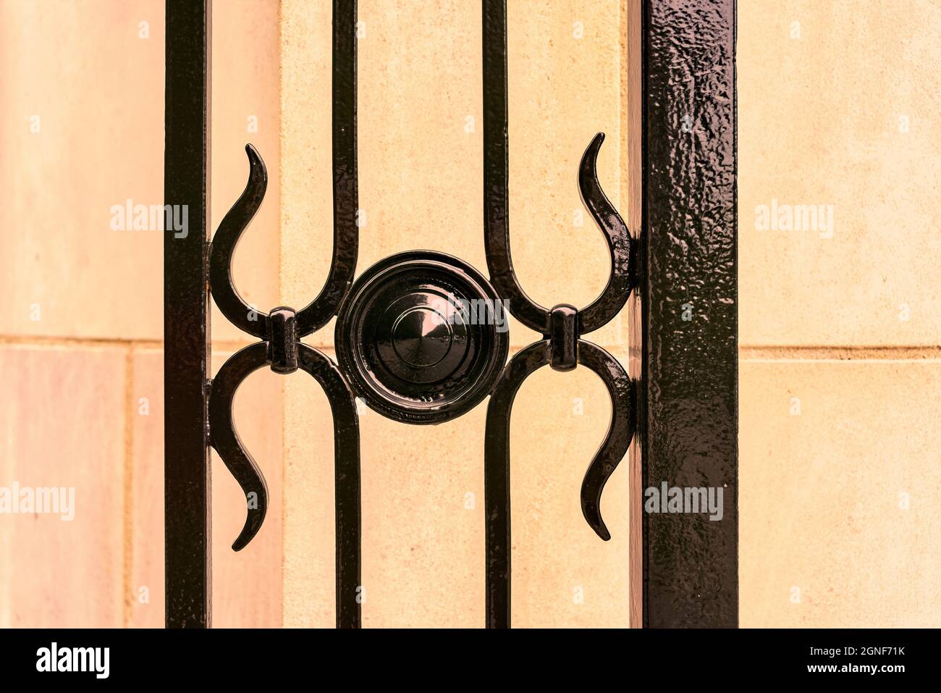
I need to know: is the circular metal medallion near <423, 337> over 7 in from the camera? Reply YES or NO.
YES
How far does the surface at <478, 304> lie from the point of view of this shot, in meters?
0.355 m
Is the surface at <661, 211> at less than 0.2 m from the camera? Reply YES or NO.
NO
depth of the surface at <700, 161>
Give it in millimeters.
365 mm
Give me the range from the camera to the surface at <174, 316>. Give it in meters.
0.373 m
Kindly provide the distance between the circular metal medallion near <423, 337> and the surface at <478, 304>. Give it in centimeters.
3.4 cm
